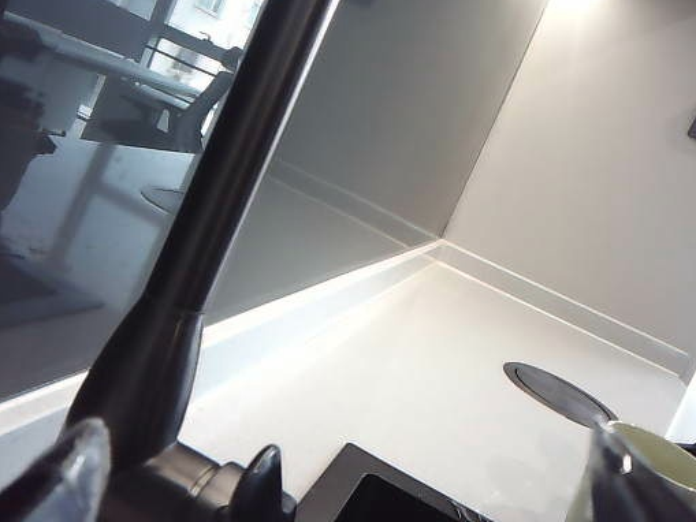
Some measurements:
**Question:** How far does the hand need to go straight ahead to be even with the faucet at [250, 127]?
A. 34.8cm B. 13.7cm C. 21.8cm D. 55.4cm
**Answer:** B

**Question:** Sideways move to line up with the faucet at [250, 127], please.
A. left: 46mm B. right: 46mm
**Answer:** A

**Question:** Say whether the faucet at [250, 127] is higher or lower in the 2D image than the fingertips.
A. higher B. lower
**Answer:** A

